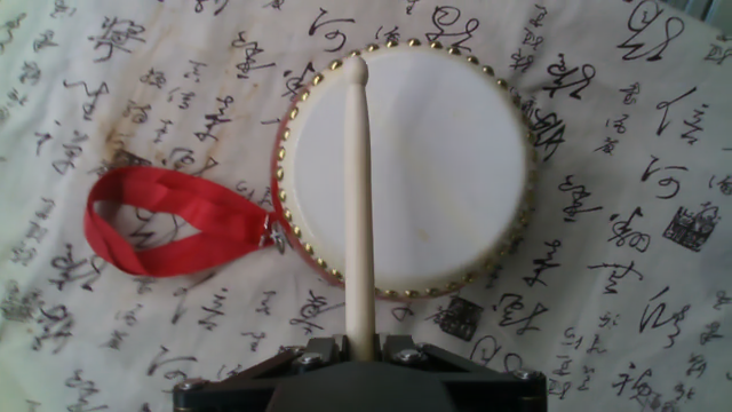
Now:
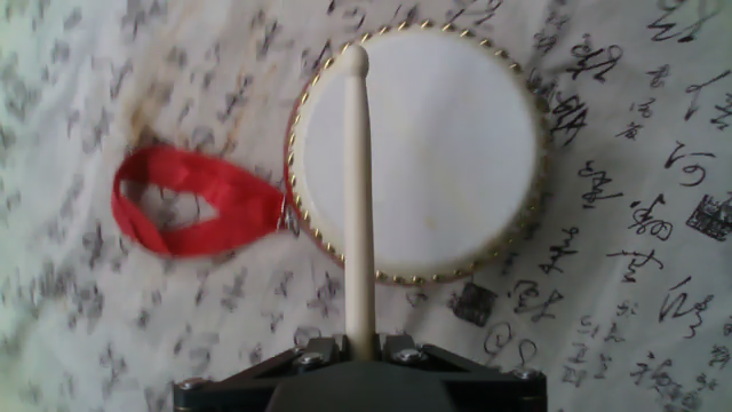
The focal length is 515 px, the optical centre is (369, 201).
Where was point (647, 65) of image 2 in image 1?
[619, 83]
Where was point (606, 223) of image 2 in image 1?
[586, 236]
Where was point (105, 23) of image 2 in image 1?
[79, 39]
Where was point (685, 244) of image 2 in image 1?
[663, 255]
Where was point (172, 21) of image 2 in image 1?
[149, 37]
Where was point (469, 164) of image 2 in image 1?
[460, 177]
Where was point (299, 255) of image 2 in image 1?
[282, 274]
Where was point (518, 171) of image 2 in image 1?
[508, 183]
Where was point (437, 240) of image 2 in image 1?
[430, 254]
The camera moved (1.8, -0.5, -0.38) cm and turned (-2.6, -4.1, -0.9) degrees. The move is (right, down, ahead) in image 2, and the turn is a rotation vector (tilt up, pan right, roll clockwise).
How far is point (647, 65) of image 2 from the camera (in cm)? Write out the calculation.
Same point in image 1: (619, 83)
Lens distortion: small
With the camera's turn undone = (619, 83) rotated by (2.6, 4.1, 0.9) degrees = (672, 57)
Disparity in x = 672 − 647 = 25 px
Pixels from centre = 672 − 369 = 303 px
Depth = (focal length × move right − pixels from centre × move ahead) ÷ disparity = (515 × 1.8 − 303 × (-0.38)) ÷ 25 = (927 − (-115.14)) ÷ 25 = 1042.14 ÷ 25 = 41.7 cm
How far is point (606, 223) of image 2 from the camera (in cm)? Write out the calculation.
Same point in image 1: (586, 236)
Lens distortion: small
With the camera's turn undone = (586, 236) rotated by (2.6, 4.1, 0.9) degrees = (630, 217)
Disparity in x = 630 − 606 = 24 px
Pixels from centre = 630 − 369 = 261 px
Depth = (focal length × move right − pixels from centre × move ahead) ÷ disparity = (515 × 1.8 − 261 × (-0.38)) ÷ 24 = (927 − (-99.18)) ÷ 24 = 1026.18 ÷ 24 = 42.8 cm
